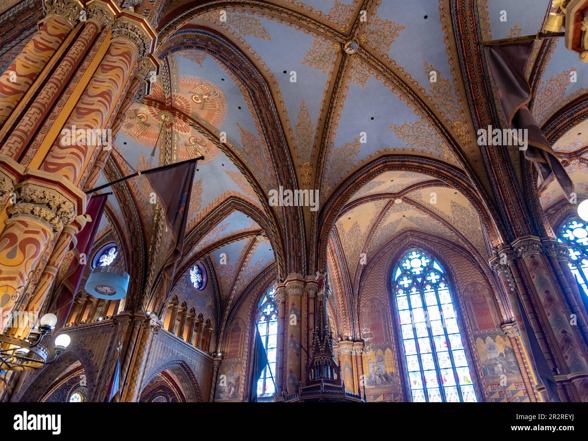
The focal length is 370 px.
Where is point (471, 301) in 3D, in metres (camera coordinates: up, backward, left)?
(-3.23, -14.84, -7.09)

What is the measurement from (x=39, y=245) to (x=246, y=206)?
10.7 metres

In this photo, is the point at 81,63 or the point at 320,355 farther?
the point at 320,355

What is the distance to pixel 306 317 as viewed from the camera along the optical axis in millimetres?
9892

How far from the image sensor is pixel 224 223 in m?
15.6

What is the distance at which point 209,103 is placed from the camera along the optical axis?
1164cm

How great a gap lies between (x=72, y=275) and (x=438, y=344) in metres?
12.9

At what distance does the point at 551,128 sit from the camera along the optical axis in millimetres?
9948

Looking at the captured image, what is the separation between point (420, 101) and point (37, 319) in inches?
409

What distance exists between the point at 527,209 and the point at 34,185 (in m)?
9.99

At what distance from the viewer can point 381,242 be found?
17.1 meters

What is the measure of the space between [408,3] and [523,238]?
644 centimetres

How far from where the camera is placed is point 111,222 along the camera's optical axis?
14.1 meters

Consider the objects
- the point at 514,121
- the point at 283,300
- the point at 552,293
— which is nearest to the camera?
the point at 514,121

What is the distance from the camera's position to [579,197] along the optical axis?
14.2 metres

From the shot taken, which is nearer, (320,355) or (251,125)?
(320,355)

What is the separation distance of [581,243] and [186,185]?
580 inches

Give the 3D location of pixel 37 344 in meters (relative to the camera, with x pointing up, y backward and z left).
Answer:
(-1.13, -3.40, 2.34)

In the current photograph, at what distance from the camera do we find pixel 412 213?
16034 mm

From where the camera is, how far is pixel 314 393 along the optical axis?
804 centimetres

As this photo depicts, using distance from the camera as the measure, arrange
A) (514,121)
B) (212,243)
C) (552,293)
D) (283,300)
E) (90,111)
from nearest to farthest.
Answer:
(90,111) → (514,121) → (552,293) → (283,300) → (212,243)

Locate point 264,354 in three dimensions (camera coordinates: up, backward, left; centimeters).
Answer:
(-382, -1063, 84)

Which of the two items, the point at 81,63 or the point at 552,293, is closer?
the point at 81,63
